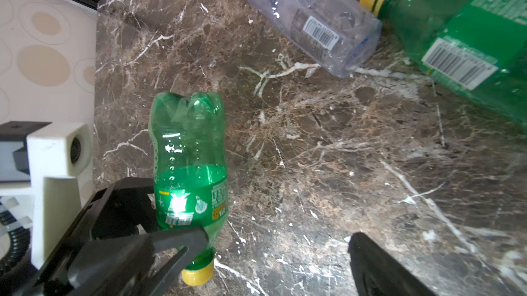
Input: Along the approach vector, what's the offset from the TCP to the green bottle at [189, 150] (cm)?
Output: 6.9
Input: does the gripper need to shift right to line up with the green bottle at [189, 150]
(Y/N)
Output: N
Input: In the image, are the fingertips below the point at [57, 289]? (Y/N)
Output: N
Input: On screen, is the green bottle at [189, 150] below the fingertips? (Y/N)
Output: N
